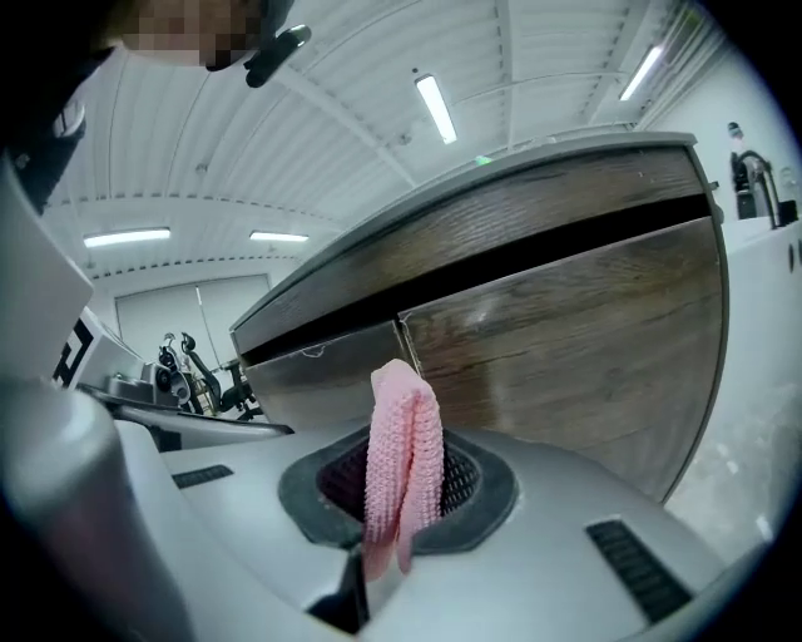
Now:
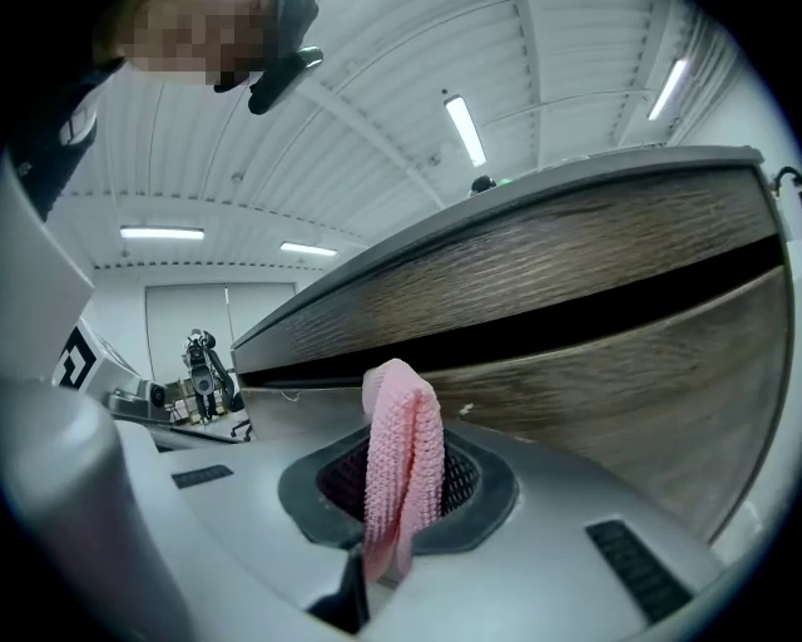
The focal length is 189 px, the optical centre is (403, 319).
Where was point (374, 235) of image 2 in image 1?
[345, 217]
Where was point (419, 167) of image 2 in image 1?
[389, 146]
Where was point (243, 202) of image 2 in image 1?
[209, 194]
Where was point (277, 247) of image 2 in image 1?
[246, 238]
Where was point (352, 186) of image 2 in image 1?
[321, 168]
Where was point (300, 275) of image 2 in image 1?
[271, 265]
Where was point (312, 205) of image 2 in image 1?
[280, 190]
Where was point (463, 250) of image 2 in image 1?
[467, 203]
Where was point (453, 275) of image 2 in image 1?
[461, 220]
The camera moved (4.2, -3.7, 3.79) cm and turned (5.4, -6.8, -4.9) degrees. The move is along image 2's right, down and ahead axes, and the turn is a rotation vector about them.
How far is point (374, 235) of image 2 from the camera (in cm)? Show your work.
Same point in image 1: (345, 217)
Lens distortion: too large to triangulate
Depth ≈ 418.9 cm
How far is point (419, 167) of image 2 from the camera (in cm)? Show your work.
Same point in image 1: (389, 146)
Lens distortion: too large to triangulate
Depth ≈ 240.5 cm
